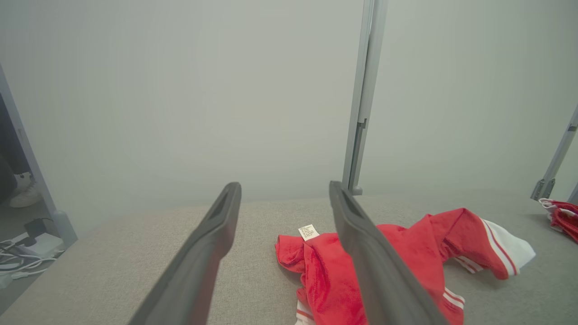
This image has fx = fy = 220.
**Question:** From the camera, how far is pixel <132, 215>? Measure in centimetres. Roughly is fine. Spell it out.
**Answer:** forty-seven centimetres

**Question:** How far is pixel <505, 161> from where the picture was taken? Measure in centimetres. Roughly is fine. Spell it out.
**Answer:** ninety-two centimetres

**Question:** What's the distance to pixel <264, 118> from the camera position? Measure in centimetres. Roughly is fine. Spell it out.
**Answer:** sixty-nine centimetres

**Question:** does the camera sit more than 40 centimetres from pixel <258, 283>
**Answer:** nope

